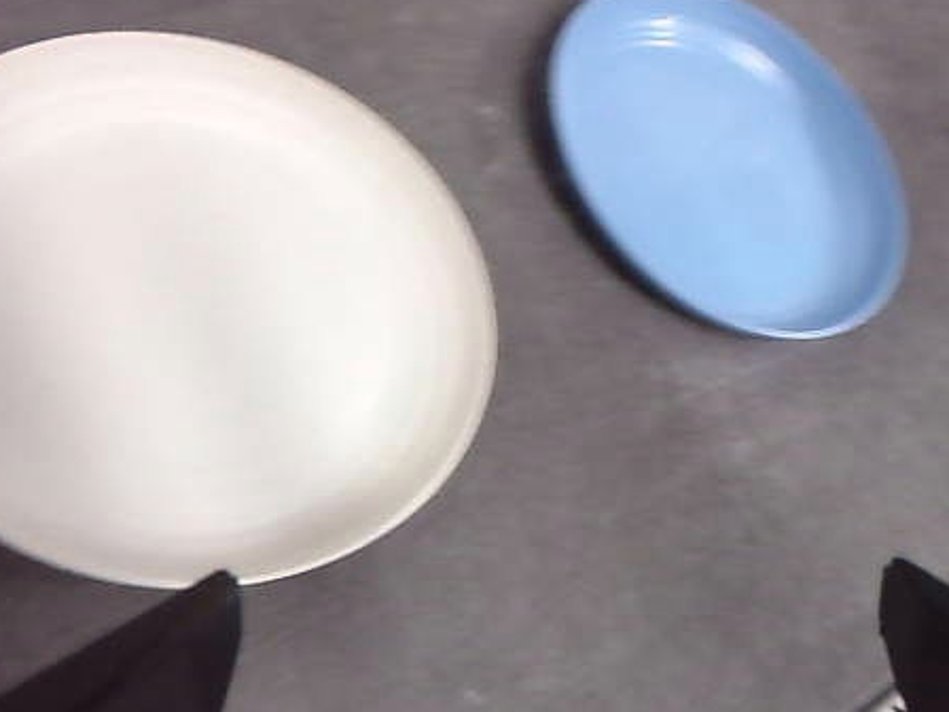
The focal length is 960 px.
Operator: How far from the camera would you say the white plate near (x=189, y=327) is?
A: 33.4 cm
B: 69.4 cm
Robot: A
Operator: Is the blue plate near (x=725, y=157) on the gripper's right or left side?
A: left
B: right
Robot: B
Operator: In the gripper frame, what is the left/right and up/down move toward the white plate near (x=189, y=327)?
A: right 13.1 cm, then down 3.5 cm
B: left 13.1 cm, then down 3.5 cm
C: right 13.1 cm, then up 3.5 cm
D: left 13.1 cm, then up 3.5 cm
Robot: B
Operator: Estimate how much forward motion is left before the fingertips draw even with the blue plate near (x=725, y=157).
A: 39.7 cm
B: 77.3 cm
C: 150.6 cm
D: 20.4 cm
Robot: A
